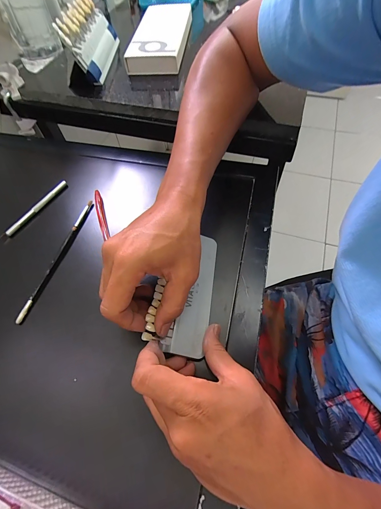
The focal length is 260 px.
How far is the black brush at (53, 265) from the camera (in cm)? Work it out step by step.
Edge pixels: (93, 202), (17, 325)
Physical size parallel to the image plane ≈ 19.4 cm
Size in the image = √((93 − 17)² + (325 − 202)²) = 145 px
Depth = focal length × physical size / size in the image = 260 × 19.4 / 145 = 34.8 cm
